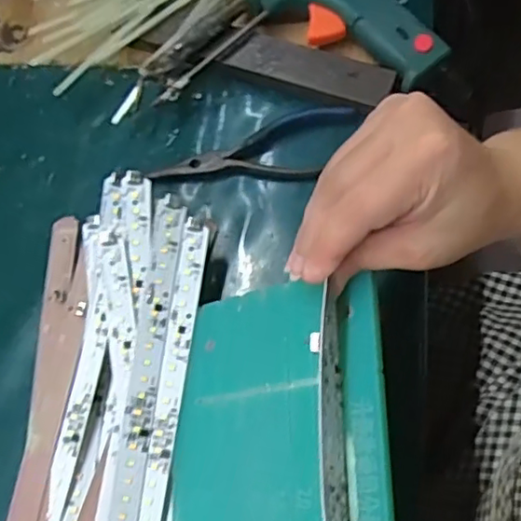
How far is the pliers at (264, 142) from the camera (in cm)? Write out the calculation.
Edge pixels: (147, 178), (361, 117)
Real size across the line of sight ≈ 15.4 cm
Apparent size = √((361 - 147)² + (178 - 117)²) = 223 px
Focal length ≈ 590 px
Depth = focal length × real size / apparent size = 590 × 15.4 / 223 = 40.7 cm
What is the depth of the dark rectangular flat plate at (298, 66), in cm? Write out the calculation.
Edge pixels: (237, 49), (392, 92)
Real size across the line of sight ≈ 11.1 cm
Apparent size = √((392 - 237)² + (92 - 49)²) = 161 px
Depth = focal length × real size / apparent size = 590 × 11.1 / 161 = 40.7 cm
